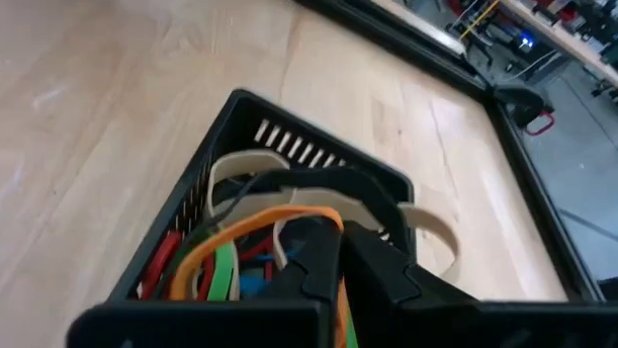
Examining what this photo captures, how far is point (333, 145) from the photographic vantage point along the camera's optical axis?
18.0 centimetres

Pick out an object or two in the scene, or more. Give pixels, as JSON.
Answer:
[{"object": "orange band", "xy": [247, 228]}]

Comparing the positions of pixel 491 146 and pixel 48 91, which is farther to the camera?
pixel 491 146

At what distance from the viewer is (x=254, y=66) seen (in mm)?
274

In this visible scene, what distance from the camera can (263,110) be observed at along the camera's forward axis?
0.554 feet

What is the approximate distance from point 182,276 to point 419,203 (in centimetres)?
21.4

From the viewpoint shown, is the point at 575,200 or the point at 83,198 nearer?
the point at 83,198

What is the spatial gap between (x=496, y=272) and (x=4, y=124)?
34.2 cm

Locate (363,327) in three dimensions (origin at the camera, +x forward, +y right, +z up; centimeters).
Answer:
(8.2, 1.4, -3.8)

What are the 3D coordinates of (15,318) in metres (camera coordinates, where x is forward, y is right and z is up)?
(0.120, -0.109, -0.054)

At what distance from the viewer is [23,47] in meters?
0.18

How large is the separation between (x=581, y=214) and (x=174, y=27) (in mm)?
3244

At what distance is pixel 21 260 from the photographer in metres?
0.13

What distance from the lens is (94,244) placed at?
14.6 centimetres

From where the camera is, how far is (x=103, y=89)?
19.2 cm

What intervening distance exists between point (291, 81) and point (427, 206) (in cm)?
15.8

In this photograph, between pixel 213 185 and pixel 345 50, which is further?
pixel 345 50

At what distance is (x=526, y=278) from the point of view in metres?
0.29
